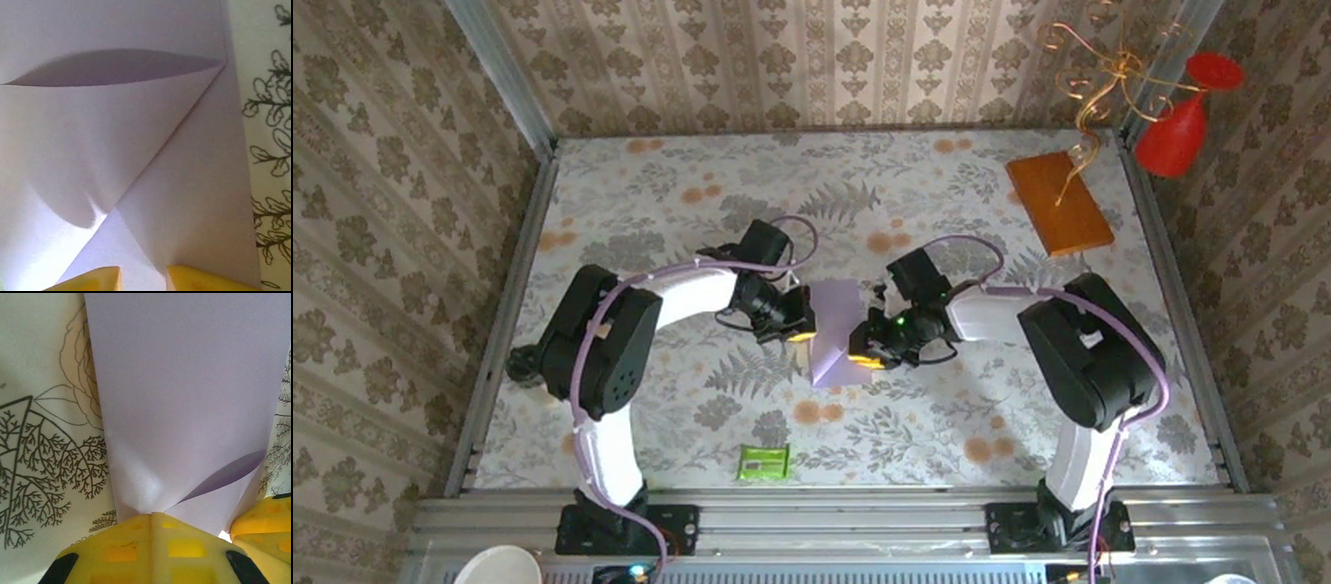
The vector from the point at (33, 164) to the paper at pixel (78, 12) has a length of five centimetres.
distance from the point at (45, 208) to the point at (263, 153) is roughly eight centimetres
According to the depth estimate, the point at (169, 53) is six centimetres from the camera.
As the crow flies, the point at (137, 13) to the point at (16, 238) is eleven centimetres.
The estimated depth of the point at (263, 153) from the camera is six centimetres.
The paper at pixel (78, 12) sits seven centimetres from the camera.
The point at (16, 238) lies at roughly fourteen centimetres from the camera.
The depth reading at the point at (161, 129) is seven centimetres.
